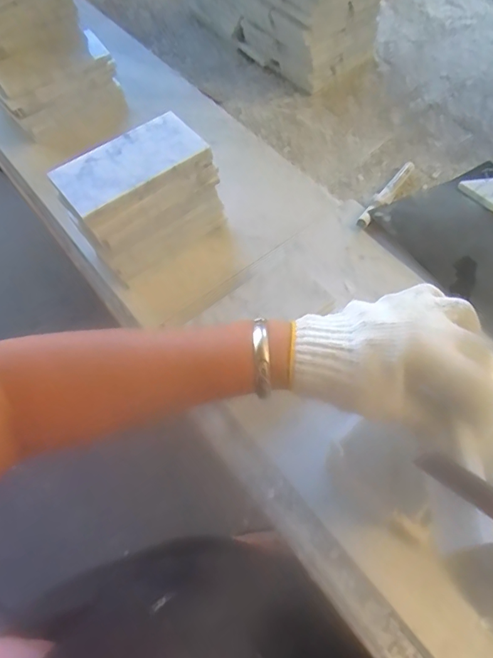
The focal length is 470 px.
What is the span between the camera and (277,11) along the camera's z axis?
0.707m

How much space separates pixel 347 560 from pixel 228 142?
56.5 centimetres

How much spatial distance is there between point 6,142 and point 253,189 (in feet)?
1.255

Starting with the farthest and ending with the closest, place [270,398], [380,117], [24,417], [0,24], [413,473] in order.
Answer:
[380,117] → [0,24] → [270,398] → [413,473] → [24,417]

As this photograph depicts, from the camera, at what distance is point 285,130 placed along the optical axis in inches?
27.60

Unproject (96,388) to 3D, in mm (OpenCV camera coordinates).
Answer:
(-98, 39, 305)

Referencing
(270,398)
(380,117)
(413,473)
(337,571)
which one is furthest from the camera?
(380,117)

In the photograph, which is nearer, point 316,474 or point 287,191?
point 316,474

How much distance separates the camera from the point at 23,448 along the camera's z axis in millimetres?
301

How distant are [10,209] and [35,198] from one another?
94.6 cm

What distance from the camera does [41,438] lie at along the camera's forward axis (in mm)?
303

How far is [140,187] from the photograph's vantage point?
462mm

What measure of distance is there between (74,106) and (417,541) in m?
0.689

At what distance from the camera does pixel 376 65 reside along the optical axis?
2.517 ft

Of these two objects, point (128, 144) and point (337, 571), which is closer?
point (337, 571)

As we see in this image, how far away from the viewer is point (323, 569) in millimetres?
425

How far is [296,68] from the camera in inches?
28.77

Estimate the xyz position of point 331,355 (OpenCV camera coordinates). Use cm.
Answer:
(5.5, 1.7, 30.1)

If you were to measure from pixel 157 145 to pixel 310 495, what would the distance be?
38.5 centimetres

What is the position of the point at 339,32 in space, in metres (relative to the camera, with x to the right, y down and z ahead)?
(0.139, -0.442, 0.699)

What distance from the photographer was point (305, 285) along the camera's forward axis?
1.616 ft

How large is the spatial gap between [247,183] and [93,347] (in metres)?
0.416

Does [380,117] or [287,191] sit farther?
[380,117]
